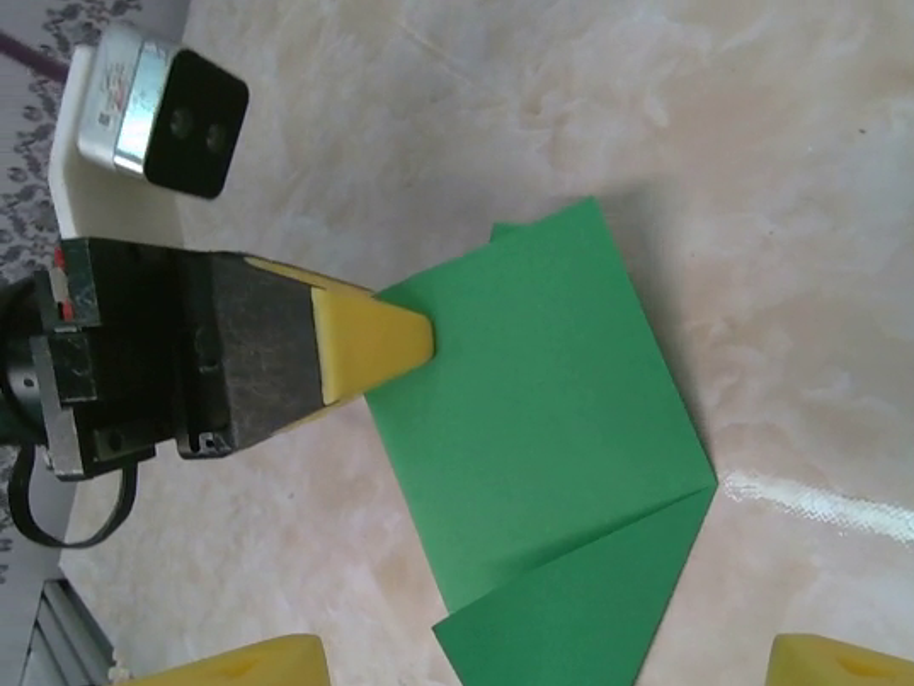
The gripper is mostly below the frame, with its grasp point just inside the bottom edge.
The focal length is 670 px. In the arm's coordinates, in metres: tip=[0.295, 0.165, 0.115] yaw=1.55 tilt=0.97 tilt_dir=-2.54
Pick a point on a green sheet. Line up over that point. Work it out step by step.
Green sheet: at (554, 470)
Spot straight below the gripper: (820, 638)
Offset right in the image ≈ -0.065 m
Offset up in the image ≈ 0.049 m
Image right, in the arm's axes = (cos(yaw), sin(yaw)) = (cos(1.55), sin(1.55)) = (0.021, 1.000)
Image up, in the arm's axes = (-sin(yaw), cos(yaw)) = (-1.000, 0.021)
Move = offset right × image right + offset up × image up = -0.065 × (0.021, 1.000) + 0.049 × (-1.000, 0.021) = (-0.050, -0.064) m
New position = tip + move = (0.295, 0.165) + (-0.050, -0.064) = (0.245, 0.101) m
Distance to move = √((-0.050)² + (-0.064)²) = 0.081 m
Lined up before moving (within 0.02 m)? 0.081 ≥ 0.02, so no
